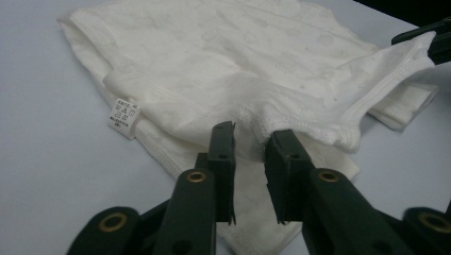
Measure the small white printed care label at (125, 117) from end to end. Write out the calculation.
Real size ≈ 1.9 cm
Edges: (120, 132), (130, 103)
Size in pixels = √((130 − 120)² + (132 − 103)²) = 31 px
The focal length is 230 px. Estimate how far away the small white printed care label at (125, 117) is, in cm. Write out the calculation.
Depth = focal length × real size ÷ size in pixels = 230 × 1.9 ÷ 31 = 14.1 cm
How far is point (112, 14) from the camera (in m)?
0.202
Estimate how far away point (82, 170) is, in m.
0.122
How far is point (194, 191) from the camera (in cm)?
6.3
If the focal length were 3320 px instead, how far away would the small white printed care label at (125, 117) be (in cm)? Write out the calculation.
Depth = focal length × real size ÷ size in pixels = 3320 × 1.9 ÷ 31 = 203.5 cm
